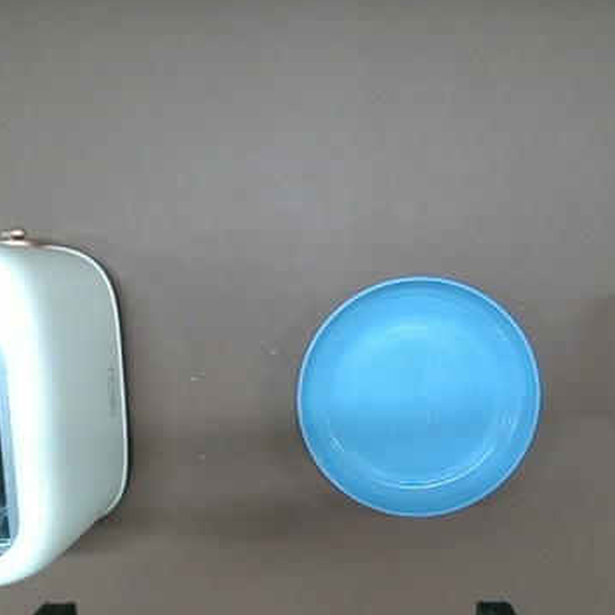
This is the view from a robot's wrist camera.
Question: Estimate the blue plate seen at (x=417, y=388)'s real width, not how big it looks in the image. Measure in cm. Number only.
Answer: 20.0

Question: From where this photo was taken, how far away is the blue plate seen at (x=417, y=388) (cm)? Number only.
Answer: 57.1

